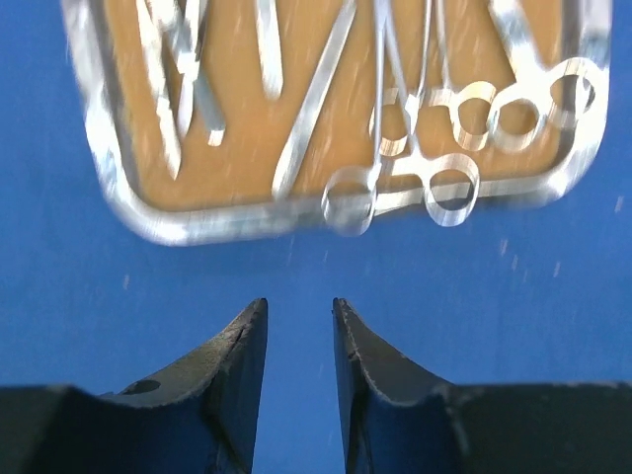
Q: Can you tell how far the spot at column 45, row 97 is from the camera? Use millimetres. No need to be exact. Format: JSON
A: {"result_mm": 207}
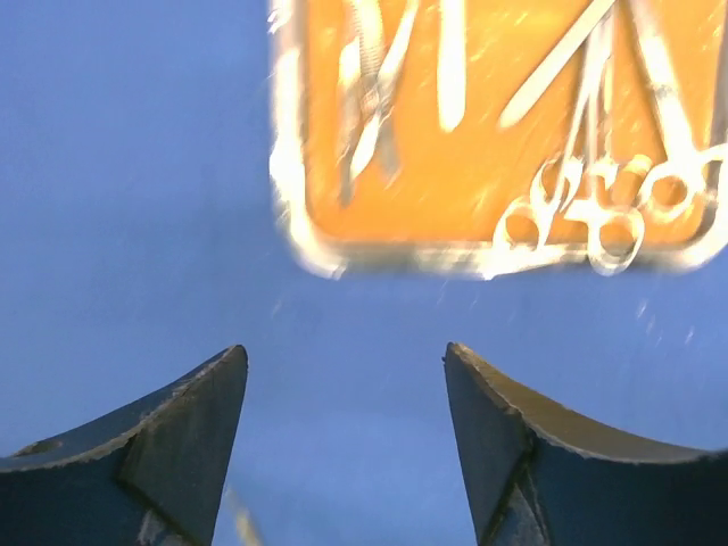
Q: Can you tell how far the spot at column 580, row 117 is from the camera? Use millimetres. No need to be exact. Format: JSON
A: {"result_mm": 248}
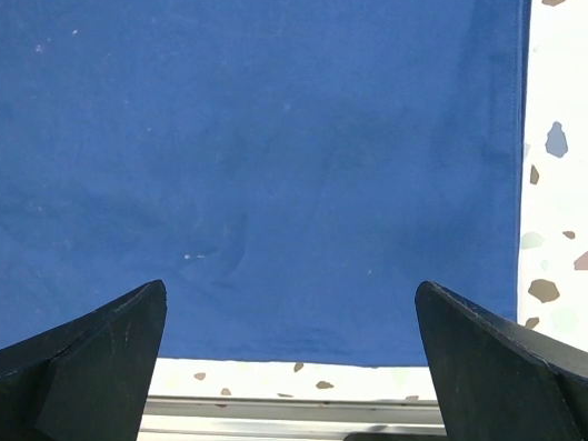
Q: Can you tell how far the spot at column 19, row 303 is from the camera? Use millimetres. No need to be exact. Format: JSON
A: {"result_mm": 330}
